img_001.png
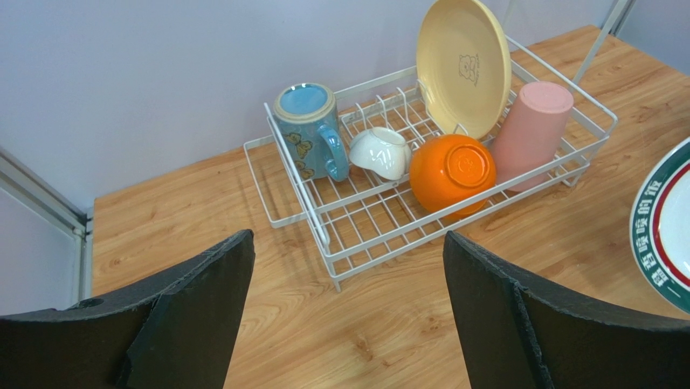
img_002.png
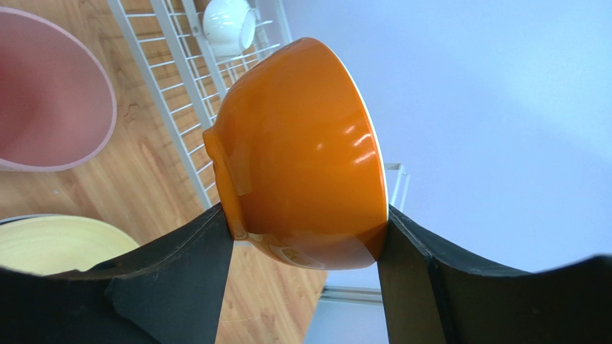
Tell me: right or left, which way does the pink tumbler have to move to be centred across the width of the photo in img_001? left
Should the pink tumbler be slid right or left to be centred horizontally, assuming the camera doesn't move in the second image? right
